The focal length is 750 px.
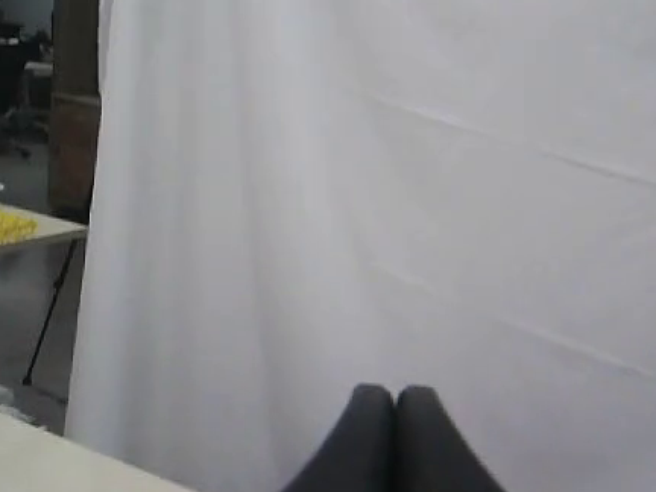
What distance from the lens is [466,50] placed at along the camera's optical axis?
106.5cm

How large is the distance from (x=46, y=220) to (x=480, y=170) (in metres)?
1.55

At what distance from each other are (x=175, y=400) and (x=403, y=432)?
4.433ft

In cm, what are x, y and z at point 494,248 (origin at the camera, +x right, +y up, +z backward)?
(25.0, -0.3, -111.1)

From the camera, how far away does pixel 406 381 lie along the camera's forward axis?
1.21 m

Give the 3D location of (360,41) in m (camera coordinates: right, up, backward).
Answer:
(0.049, 0.306, -1.126)

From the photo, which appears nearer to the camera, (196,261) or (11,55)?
(196,261)

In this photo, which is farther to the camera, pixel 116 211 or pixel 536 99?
pixel 116 211

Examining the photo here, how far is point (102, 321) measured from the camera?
4.572ft

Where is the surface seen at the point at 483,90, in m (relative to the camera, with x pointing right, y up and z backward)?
(0.224, 0.224, -1.068)

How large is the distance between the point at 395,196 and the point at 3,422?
643 millimetres

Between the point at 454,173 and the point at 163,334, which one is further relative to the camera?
the point at 163,334

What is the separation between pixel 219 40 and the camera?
1.21 metres

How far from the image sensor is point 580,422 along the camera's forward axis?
110.1 centimetres

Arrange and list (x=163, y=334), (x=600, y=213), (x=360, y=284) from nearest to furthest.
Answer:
1. (x=600, y=213)
2. (x=360, y=284)
3. (x=163, y=334)

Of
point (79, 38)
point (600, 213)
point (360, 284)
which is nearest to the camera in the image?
point (600, 213)

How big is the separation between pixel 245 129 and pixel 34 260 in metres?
2.91

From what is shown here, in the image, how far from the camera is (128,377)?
1.42m

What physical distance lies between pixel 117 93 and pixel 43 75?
4607 mm

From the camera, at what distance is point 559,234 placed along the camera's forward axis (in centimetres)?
106.5

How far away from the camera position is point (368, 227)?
118.9 centimetres

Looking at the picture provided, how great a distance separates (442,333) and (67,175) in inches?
175.75

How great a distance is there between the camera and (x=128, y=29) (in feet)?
4.08
